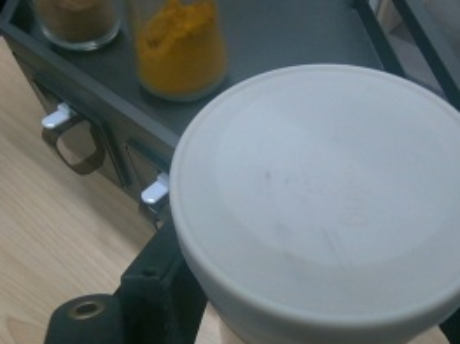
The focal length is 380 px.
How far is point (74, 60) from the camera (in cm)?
28.0
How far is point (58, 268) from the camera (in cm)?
31.1
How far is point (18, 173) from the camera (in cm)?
36.1
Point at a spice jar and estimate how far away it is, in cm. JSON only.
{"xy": [174, 25], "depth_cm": 21.5}
